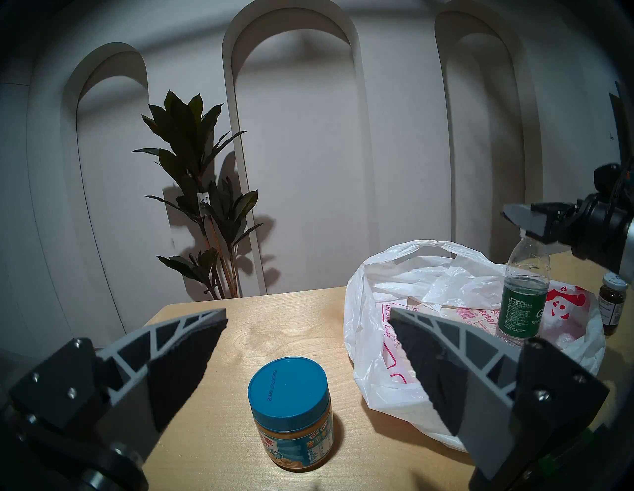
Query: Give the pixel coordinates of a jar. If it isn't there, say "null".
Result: <291, 408>
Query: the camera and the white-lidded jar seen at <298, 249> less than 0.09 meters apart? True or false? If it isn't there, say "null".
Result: null
